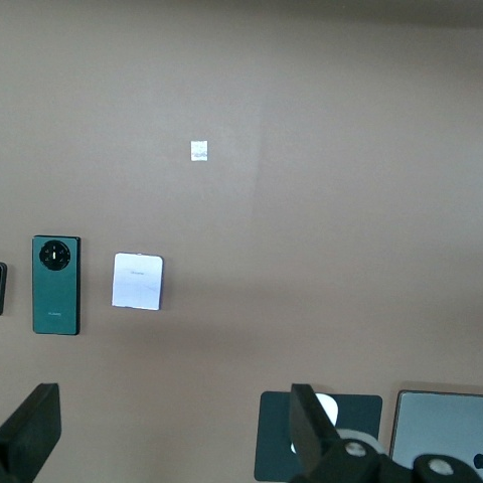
Q: Does the laptop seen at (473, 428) appear to the left or to the right of the dark green phone in the frame?
A: Right
Q: Assess: is the dark green phone narrow enough for a finger spread of 2 in? (Y/N)
A: N
Q: The laptop won't move. To reach it, does the dark green phone go up or down in the image?
A: Down
